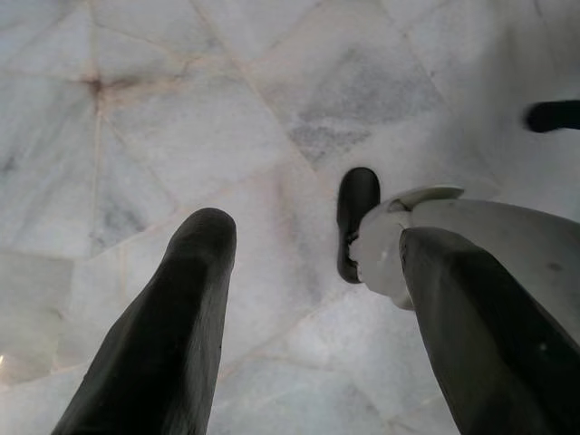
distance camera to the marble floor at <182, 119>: 625 mm
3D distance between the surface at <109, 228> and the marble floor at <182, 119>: 233 mm
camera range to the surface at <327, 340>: 643 mm
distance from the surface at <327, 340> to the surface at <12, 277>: 581 mm
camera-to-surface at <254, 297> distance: 643 mm
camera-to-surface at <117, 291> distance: 654 mm
